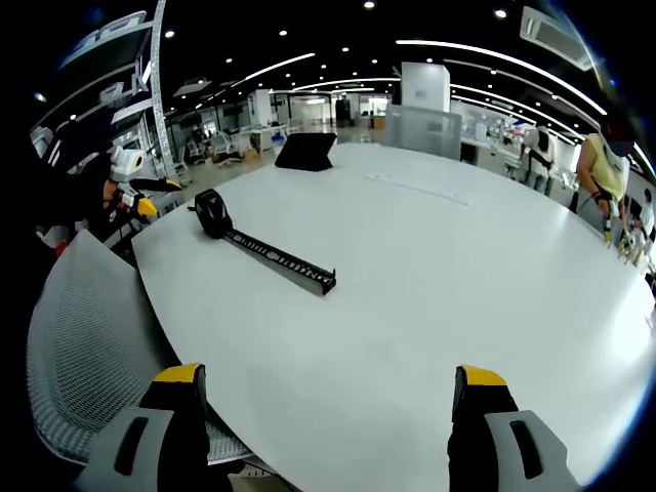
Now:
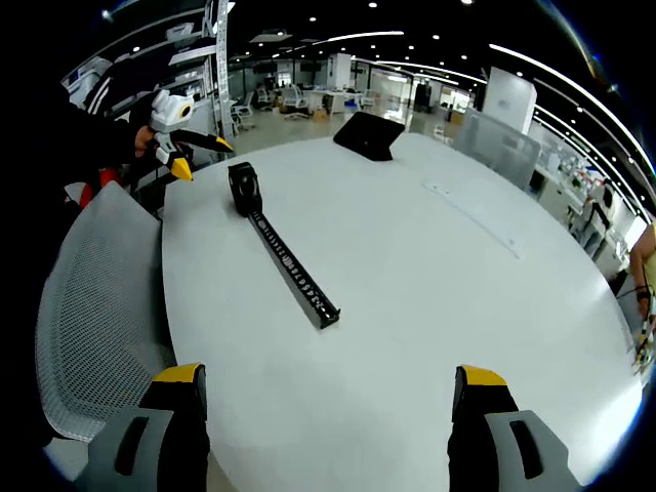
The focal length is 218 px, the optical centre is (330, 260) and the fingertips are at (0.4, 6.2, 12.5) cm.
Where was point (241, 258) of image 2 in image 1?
[226, 267]
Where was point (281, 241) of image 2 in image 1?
[261, 243]
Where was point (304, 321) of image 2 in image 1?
[305, 293]
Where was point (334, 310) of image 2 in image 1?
[329, 274]
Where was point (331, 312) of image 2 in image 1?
[327, 276]
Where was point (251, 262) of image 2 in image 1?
[237, 267]
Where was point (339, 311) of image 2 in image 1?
[334, 273]
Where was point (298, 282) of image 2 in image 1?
[288, 266]
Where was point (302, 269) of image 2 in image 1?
[288, 255]
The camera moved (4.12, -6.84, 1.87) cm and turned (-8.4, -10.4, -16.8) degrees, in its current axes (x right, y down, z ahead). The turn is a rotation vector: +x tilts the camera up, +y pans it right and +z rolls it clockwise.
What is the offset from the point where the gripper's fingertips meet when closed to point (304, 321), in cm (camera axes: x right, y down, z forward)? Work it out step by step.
Match in image 1: (305, 293)
Lens distortion: small
With the camera's turn undone = (305, 293) rotated by (8.4, 10.4, 16.8) degrees = (341, 258)
Parallax in y = 258 - 321 = -63 px
Pixels from centre = 258 - 260 = -2 px
Depth = (focal length * move down - pixels from centre * move ahead) / parallax = (218 * (-6.84) - (-2) * 1.87) / (-63) = (-1491.12 - (-3.74)) / (-63) = -1487.38 / (-63) = 23.6 cm
Right of the camera ~ -2.8 cm
Down from the camera ~ 6.9 cm
From the fingertips = (right, down, depth) - fingertips = (-2.8, 6.9, 23.6) - (0.4, 6.2, 12.5) = (-3.2, 0.7, 11.1) cm
Between the fingers? no
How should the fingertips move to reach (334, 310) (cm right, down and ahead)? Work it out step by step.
Match in image 1: (329, 274)
Lens distortion: small
With the camera's turn undone = (329, 274) rotated by (8.4, 10.4, 16.8) degrees = (369, 247)
Parallax in y = 247 - 310 = -63 px
Pixels from centre = 247 - 260 = -13 px
Depth = (focal length * move down - pixels from centre * move ahead) / parallax = (218 * (-6.84) - (-13) * 1.87) / (-63) = (-1491.12 - (-24.31)) / (-63) = -1466.81 / (-63) = 23.3 cm
Right of the camera ~ 0.5 cm
Down from the camera ~ 5.5 cm
From the fingertips = (right, down, depth) - fingertips = (0.5, 5.5, 23.3) - (0.4, 6.2, 12.5) = (0.1, -0.7, 10.8) cm
Between the fingers? no
